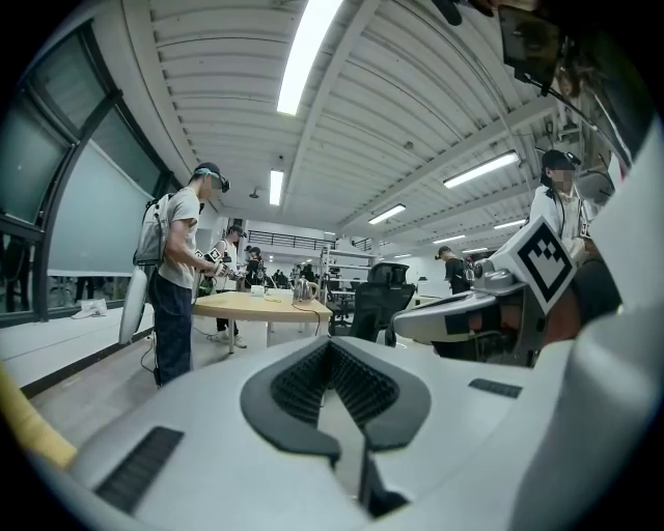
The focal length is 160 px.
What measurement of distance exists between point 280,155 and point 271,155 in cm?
16.0

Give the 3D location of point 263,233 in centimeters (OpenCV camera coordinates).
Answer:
(-226.0, -94.6, 500.9)

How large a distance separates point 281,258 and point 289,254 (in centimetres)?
32.0

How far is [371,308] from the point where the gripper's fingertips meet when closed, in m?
1.041

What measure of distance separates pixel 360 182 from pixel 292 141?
153.4cm

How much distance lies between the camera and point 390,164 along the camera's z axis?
2.320m

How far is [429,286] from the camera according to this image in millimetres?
2241

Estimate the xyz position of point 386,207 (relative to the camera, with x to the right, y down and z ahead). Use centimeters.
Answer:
(143.6, -138.0, 376.0)

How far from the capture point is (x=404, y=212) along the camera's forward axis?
157.69 inches

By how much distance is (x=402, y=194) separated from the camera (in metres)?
3.170

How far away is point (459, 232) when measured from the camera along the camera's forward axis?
4.660m

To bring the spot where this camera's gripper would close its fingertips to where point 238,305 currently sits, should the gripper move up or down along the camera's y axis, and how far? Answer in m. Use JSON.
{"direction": "down", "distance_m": 0.244}

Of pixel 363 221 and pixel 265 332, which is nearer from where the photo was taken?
pixel 265 332

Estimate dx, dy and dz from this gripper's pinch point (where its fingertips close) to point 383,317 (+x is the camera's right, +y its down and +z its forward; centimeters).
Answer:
(39.2, 36.9, 99.9)

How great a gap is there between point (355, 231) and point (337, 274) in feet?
5.037

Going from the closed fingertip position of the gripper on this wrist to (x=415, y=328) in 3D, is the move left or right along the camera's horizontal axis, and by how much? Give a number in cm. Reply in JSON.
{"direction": "right", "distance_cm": 7.4}

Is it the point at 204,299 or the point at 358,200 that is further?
the point at 358,200

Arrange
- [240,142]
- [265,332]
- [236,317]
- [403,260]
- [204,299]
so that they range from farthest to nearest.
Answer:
[403,260] → [265,332] → [240,142] → [204,299] → [236,317]

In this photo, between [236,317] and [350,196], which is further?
[350,196]

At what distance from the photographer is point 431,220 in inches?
160.92

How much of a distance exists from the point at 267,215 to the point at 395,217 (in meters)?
3.874

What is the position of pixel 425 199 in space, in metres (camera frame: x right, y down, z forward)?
(2.264, -1.477, 3.238)

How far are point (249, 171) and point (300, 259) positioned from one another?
329.3 centimetres

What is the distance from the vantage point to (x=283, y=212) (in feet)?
13.959

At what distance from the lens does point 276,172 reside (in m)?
2.130

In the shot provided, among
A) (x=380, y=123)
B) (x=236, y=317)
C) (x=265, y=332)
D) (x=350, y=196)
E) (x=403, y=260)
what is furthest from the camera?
(x=403, y=260)

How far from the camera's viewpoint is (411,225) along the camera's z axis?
470.4 cm
